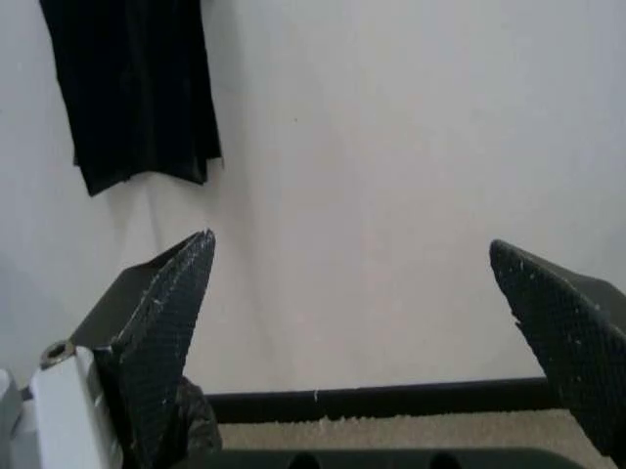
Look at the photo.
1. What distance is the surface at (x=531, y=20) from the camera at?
45.0 centimeters
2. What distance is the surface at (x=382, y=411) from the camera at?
62.7 centimeters
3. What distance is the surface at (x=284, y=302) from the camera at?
59.0 centimeters
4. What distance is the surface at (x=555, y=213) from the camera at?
51.9 centimeters
